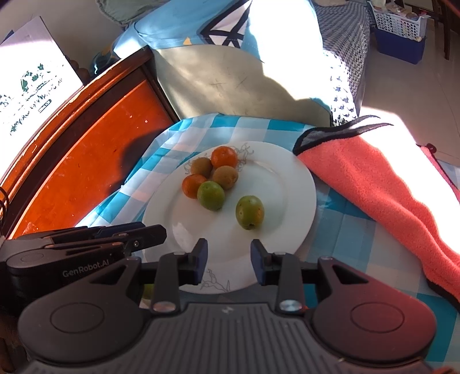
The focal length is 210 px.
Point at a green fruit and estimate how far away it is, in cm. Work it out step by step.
Pixel: (210, 195)
Opposite edges: (198, 189), (224, 202)
Apparent span = √((224 - 198)² + (202 - 189)²) = 29 px
Actual span ≈ 3.1 cm
Distance = focal length · actual span / apparent span = 210 · 3.1 / 29 = 22.4 cm
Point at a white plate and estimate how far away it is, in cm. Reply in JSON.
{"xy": [287, 201], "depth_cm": 20.6}
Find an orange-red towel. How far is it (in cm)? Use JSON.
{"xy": [374, 178], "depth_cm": 17.2}
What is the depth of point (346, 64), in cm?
38.4
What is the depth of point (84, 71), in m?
0.38
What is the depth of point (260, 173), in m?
0.25
